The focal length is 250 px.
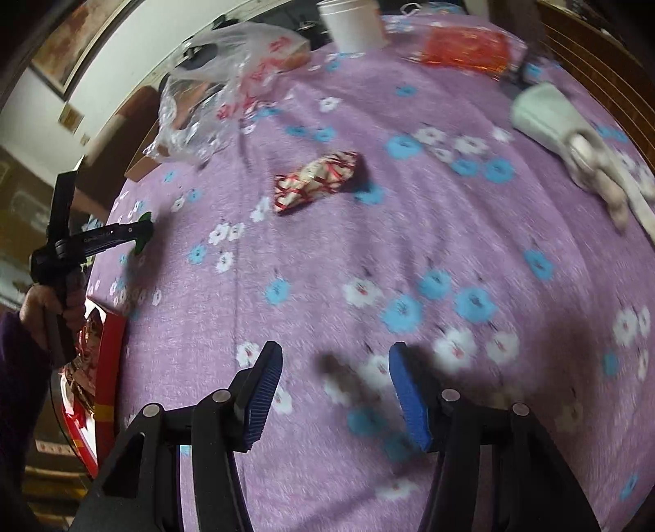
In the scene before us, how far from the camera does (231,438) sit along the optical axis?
0.205 ft

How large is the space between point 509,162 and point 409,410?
0.584ft

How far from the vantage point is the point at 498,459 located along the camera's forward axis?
52 millimetres

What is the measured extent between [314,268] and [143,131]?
1809 mm

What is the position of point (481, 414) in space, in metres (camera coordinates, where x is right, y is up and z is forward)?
(0.050, -0.045, 0.066)

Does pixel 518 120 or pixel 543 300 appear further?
pixel 518 120

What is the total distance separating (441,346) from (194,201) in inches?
11.13

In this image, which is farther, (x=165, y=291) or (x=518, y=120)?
(x=165, y=291)

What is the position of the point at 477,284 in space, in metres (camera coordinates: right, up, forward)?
(0.079, -0.001, 0.123)

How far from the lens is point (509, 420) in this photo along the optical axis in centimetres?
5.8

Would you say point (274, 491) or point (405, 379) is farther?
point (274, 491)

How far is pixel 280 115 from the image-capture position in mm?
240

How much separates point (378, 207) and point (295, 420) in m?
0.145

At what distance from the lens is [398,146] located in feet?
0.501

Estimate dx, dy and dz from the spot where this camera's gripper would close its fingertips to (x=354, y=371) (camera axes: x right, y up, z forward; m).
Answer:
(0.010, -0.013, 0.003)

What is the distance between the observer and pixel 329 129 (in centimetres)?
20.3

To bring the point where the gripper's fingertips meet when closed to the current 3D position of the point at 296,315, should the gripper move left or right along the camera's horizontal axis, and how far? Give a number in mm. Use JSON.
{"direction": "left", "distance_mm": 25}

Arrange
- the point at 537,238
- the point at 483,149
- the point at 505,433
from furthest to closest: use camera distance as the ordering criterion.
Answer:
the point at 483,149
the point at 537,238
the point at 505,433

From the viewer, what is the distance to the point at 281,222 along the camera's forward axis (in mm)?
186

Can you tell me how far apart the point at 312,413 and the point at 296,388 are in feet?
0.059

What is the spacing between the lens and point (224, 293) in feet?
0.603

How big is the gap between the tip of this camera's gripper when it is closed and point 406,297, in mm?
48

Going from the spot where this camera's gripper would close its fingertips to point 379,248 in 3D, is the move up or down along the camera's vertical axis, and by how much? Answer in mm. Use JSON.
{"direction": "up", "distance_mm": 57}

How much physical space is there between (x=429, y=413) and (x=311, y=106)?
280 mm

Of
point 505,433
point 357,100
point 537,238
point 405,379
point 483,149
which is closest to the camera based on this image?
point 505,433

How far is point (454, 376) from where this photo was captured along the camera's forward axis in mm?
113

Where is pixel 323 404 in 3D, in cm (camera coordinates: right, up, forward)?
(-0.6, -7.0, 13.1)
